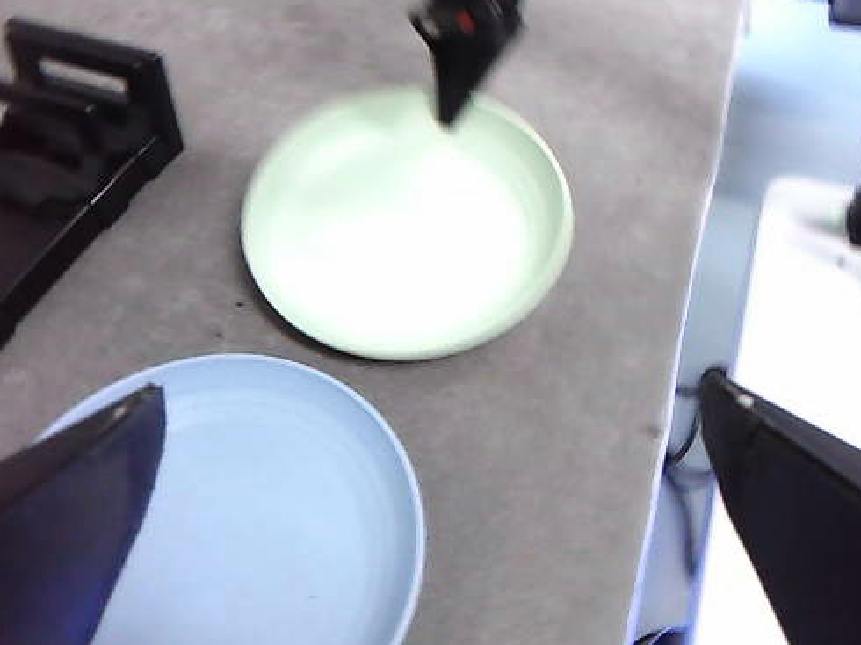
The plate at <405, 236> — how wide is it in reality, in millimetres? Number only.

211

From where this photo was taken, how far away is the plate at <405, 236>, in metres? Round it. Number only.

0.52

